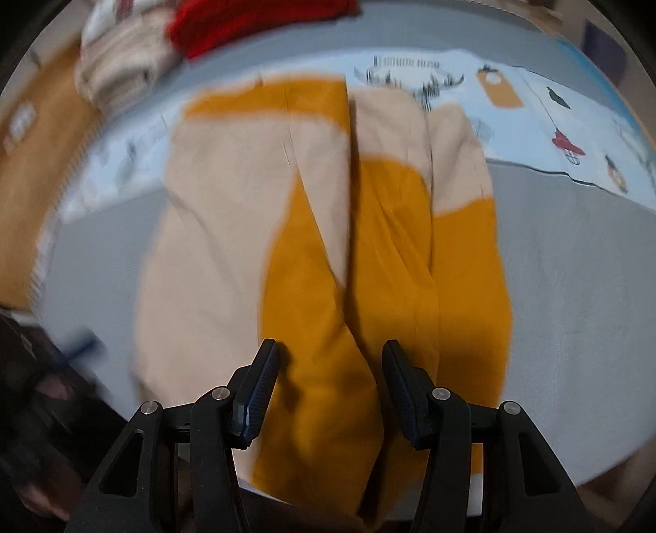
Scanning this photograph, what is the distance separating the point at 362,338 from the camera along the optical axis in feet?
0.456

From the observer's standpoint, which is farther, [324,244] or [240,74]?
[240,74]

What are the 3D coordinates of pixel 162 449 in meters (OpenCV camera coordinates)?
(-0.052, 0.053, 0.052)

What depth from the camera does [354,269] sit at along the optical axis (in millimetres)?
152

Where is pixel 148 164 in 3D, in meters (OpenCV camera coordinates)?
(-0.362, -0.229, 0.374)

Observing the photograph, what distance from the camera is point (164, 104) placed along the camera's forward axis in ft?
1.487

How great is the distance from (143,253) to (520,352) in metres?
0.455

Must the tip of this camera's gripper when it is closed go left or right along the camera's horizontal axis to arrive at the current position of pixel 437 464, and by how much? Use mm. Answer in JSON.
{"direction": "right", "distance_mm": 27}

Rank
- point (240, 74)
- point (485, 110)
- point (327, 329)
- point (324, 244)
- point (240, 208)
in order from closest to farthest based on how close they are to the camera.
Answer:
point (327, 329)
point (324, 244)
point (240, 208)
point (485, 110)
point (240, 74)

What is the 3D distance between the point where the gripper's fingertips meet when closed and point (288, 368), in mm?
25

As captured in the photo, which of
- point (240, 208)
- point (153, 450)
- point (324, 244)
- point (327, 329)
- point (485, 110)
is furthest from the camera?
point (485, 110)

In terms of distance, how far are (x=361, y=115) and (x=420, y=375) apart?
8.08 inches

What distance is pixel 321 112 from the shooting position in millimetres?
167

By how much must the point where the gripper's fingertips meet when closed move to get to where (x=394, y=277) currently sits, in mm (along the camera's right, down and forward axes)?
(39, -37, 20)

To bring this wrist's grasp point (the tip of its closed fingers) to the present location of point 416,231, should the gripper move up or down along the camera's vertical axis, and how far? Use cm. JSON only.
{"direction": "up", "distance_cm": 6.8}

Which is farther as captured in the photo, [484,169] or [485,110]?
[485,110]

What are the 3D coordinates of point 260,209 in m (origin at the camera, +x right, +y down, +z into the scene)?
(-0.046, -0.046, 0.162)

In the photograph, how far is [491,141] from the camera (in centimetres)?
22.7

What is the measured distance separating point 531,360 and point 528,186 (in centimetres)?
18.5

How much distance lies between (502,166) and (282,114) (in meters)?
0.239

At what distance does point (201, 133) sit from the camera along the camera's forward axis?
0.611ft

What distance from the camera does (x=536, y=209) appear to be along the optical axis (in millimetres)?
194

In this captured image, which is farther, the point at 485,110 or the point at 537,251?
the point at 485,110

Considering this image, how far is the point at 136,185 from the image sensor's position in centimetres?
36.1

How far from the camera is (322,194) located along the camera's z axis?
0.152 m

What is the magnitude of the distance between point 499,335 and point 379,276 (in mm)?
101

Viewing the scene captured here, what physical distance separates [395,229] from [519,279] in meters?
0.139
